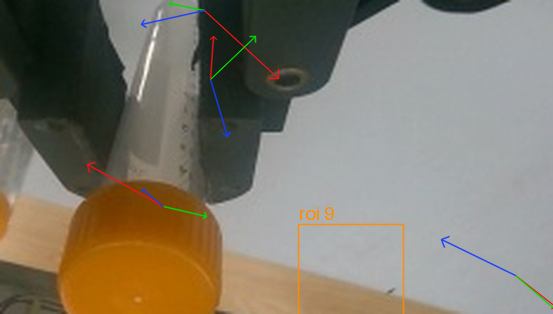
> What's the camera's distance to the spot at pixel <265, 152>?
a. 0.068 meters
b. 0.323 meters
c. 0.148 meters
b. 0.323 meters
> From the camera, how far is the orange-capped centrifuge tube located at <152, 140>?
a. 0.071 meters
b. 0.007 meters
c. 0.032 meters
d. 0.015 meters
a. 0.071 meters
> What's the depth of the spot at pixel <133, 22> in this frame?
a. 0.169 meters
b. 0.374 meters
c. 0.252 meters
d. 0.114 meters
c. 0.252 meters
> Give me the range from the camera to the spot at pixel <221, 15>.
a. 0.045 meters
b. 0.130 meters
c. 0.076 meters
c. 0.076 meters
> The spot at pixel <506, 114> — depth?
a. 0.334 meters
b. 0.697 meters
a. 0.334 meters
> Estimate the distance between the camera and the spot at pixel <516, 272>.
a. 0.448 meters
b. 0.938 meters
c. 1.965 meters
a. 0.448 meters
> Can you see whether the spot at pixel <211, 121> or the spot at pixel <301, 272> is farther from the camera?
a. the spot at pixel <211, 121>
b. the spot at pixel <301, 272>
b. the spot at pixel <301, 272>
